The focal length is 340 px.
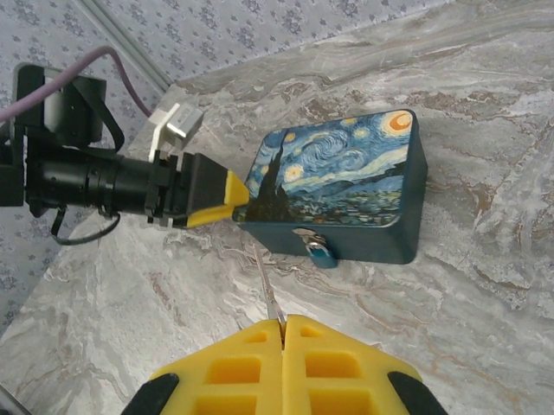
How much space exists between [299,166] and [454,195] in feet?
0.498

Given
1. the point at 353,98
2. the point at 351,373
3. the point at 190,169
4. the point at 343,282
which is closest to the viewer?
the point at 351,373

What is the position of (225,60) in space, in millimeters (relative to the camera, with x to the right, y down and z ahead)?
(-118, -324, 745)

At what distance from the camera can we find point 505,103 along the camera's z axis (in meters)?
0.352

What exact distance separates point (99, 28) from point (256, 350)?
90.6 centimetres

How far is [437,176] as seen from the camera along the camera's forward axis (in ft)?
1.133

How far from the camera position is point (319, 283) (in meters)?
0.345

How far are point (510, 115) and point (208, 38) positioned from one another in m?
0.594

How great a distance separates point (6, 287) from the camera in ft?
2.063

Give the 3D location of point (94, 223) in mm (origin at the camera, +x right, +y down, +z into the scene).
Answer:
(-356, 32, 650)

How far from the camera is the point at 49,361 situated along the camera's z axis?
1.592 feet

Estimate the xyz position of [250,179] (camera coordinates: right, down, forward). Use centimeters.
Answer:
(-3.0, -3.0, 36.2)

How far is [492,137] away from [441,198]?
0.084 meters

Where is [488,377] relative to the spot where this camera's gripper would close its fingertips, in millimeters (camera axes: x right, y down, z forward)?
(148, 86, 144)

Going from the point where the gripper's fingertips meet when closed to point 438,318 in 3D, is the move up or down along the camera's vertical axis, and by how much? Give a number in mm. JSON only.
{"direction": "down", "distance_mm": 56}

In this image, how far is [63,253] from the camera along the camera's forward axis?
0.642m

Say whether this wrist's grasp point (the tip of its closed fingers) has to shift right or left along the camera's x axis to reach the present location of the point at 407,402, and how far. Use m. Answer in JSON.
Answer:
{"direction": "right", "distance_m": 0.020}

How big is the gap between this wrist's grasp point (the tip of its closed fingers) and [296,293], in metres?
0.264

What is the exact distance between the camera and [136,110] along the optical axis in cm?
84.0

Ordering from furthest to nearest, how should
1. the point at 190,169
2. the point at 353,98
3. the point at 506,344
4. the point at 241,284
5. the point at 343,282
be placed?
the point at 353,98 > the point at 241,284 > the point at 343,282 > the point at 190,169 > the point at 506,344

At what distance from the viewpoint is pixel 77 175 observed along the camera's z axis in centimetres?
27.7

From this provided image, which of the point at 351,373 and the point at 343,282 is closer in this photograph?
the point at 351,373

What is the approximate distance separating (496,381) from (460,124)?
253mm

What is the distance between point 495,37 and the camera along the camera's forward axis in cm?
40.4

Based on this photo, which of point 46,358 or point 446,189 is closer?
point 446,189

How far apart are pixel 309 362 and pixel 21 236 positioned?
76.4cm

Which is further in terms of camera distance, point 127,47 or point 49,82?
point 127,47
